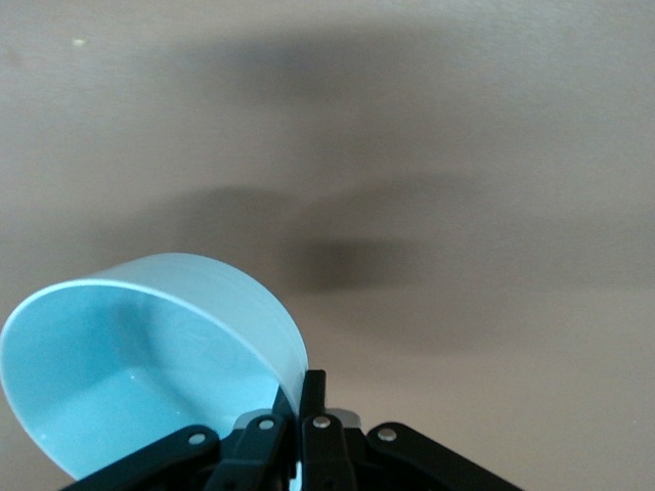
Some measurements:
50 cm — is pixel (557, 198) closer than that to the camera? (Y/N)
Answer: Y
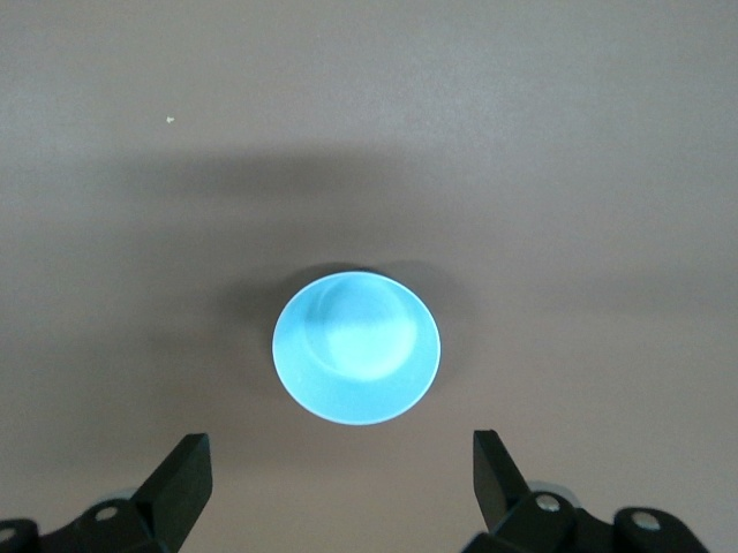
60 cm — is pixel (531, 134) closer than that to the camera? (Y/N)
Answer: Y
